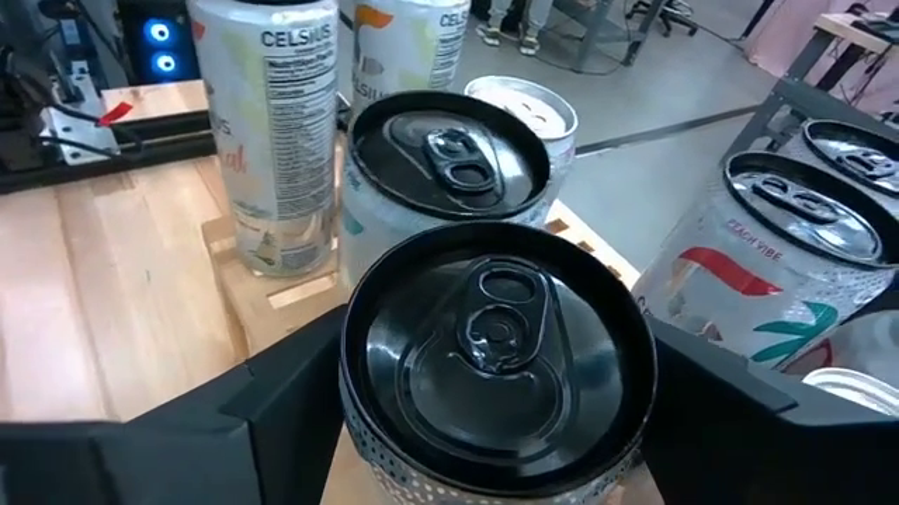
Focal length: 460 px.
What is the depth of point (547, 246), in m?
0.10
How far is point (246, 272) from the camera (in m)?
0.27
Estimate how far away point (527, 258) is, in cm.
9.7
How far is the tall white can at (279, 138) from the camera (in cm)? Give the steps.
True size ~ 5.4 cm
Opposite edges: (214, 138), (335, 138)
Apparent size = 335 - 214 = 121 px
Depth = focal length * true size / apparent size = 460 * 5.4 / 121 = 20.5 cm
